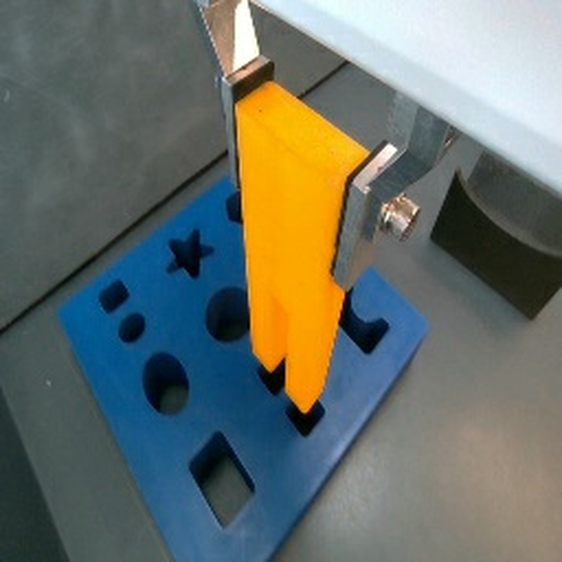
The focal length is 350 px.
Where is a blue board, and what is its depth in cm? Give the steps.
Pixel: (167, 326)
Edges: (90, 286), (339, 460)
Apparent size = √((339 - 90)² + (460 - 286)²) = 304 px
True size ≈ 23.6 cm
Depth = focal length · true size / apparent size = 350 · 23.6 / 304 = 27.2 cm
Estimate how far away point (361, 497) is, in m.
0.27
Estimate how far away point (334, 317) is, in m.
0.17
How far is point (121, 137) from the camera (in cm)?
38.9
